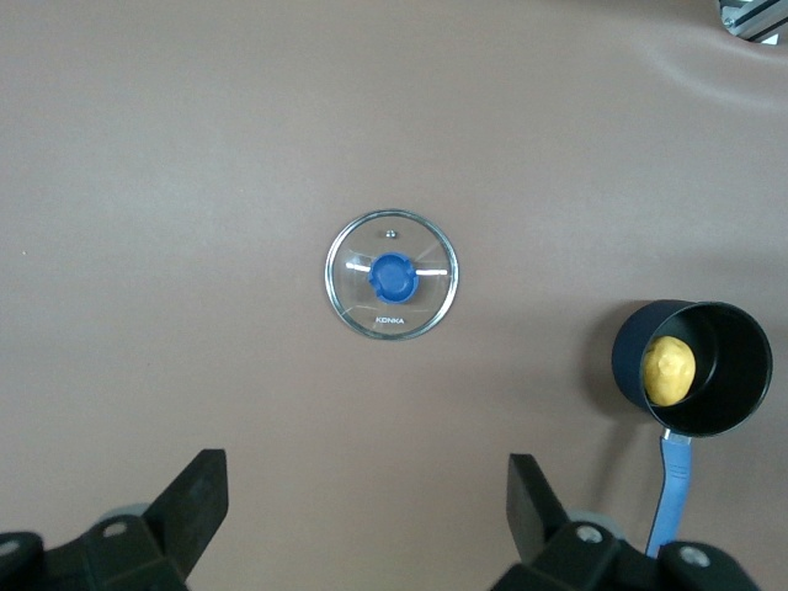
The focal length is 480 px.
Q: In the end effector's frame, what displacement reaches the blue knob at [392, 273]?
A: In gripper coordinates, the offset from the fingertips to the blue knob at [392, 273] is 3 mm right, 58 mm up and 413 mm forward.
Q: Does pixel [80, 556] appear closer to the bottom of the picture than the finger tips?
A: Yes.
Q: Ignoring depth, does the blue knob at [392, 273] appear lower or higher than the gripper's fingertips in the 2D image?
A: In the 2D image, the blue knob at [392, 273] appears higher than the gripper's fingertips.
